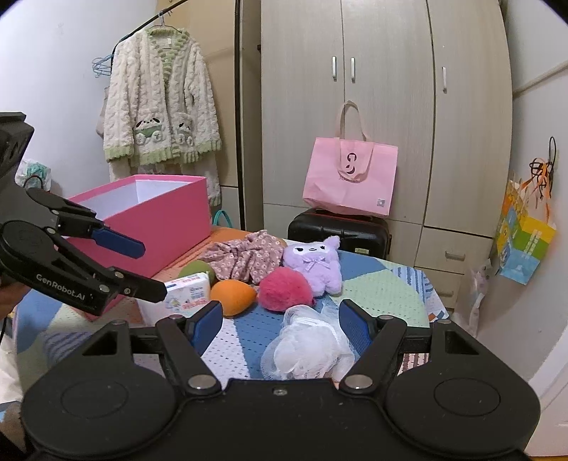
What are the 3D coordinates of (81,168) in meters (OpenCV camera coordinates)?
(-1.180, -0.469, 1.205)

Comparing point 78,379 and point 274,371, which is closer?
point 78,379

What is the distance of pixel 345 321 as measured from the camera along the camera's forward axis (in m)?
0.125

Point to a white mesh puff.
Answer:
[309,348]

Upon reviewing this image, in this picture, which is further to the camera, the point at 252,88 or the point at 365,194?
the point at 252,88

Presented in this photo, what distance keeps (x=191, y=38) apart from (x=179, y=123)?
46.2cm

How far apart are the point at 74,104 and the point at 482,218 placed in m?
2.149

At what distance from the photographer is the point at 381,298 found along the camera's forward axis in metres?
0.315

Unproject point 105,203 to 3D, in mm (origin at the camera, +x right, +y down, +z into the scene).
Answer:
(-350, -88, 446)

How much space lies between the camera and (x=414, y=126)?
82.5 centimetres

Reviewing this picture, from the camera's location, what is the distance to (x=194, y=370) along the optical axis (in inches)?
2.38

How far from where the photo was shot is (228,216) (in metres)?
1.446

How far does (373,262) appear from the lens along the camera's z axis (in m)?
0.402

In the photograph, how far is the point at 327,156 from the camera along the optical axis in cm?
92.4

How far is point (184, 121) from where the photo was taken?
105.7 cm

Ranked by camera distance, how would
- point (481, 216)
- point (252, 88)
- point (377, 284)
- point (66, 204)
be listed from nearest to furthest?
point (66, 204)
point (377, 284)
point (481, 216)
point (252, 88)

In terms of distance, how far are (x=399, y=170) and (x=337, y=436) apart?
1.040 meters

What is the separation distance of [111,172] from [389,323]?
116.7cm
